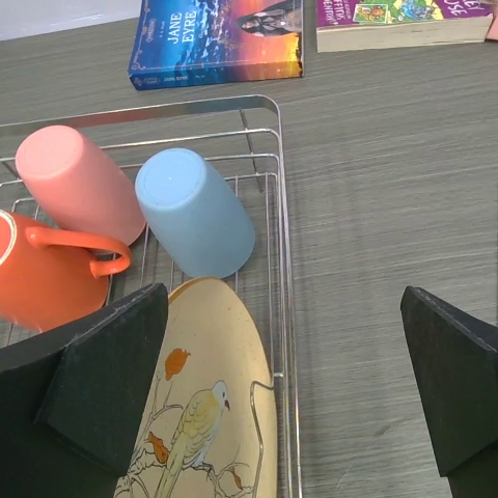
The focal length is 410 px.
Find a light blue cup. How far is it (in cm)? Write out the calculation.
Location: (199, 222)
Opposite edges: (158, 239), (230, 188)
Size in the image = √((230 - 158)² + (239 - 188)²) = 88 px
Actual size ≈ 6.8 cm
Distance from the camera = focal length × actual size / size in the image = 410 × 6.8 / 88 = 31.7 cm
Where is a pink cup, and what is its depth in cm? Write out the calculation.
Location: (73, 178)
Opposite edges: (31, 135), (132, 242)
Size in the image = √((132 - 31)² + (242 - 135)²) = 147 px
Actual size ≈ 11.7 cm
Distance from the camera = focal length × actual size / size in the image = 410 × 11.7 / 147 = 32.6 cm
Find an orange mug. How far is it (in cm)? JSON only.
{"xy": [29, 272], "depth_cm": 27.7}
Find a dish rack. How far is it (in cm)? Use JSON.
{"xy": [224, 145], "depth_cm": 45.2}
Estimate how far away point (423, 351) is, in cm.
12.6
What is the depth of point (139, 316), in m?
0.123
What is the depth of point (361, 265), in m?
0.378
